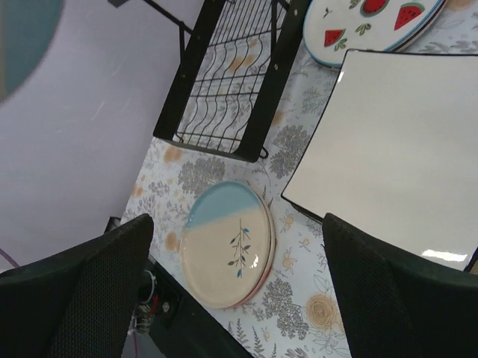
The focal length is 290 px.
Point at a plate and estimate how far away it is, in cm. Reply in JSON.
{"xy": [337, 25], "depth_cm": 44.3}
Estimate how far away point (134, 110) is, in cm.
80.1
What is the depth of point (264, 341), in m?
0.404
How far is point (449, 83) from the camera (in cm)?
29.0
